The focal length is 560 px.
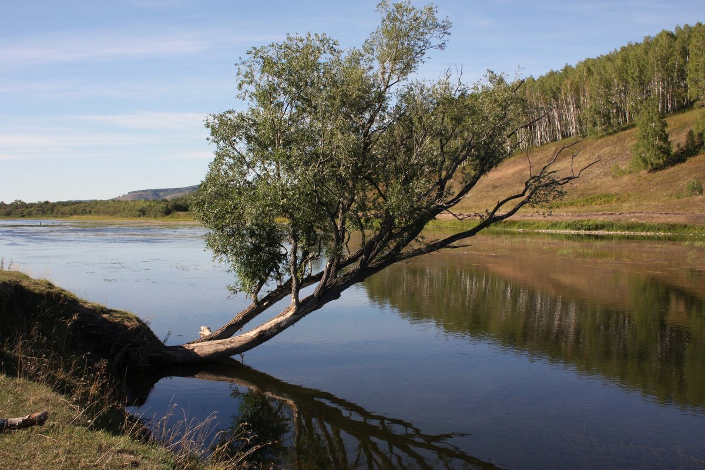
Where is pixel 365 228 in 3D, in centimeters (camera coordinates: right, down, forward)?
(39, -18, 1667)

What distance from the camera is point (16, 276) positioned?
13.5 meters

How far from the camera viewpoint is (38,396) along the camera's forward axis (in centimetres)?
838

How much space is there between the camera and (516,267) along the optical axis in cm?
3434

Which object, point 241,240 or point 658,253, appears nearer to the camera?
point 241,240

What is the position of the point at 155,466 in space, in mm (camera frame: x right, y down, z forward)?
(-2473, 2917, 7059)

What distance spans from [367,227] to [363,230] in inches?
23.9

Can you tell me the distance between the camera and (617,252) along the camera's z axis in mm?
40094

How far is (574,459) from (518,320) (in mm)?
11064

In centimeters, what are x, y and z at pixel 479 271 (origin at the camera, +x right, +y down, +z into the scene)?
(752, 217, 3316)

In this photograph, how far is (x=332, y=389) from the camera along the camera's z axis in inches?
549

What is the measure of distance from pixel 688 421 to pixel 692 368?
3.96 m

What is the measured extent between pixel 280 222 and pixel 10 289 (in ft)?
20.7

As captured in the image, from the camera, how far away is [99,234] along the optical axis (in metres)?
67.3

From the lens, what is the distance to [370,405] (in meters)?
12.9

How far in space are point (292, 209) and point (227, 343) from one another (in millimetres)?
4331

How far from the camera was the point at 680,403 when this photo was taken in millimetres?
12906

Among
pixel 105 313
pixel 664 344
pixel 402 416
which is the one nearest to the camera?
pixel 402 416

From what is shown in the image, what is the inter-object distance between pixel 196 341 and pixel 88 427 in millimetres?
8041

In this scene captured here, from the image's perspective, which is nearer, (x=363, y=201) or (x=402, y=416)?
(x=402, y=416)

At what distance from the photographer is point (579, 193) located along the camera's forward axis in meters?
73.0

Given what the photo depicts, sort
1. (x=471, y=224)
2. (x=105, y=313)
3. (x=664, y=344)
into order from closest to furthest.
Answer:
(x=105, y=313)
(x=664, y=344)
(x=471, y=224)

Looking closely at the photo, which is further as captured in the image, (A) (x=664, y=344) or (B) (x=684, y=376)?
(A) (x=664, y=344)
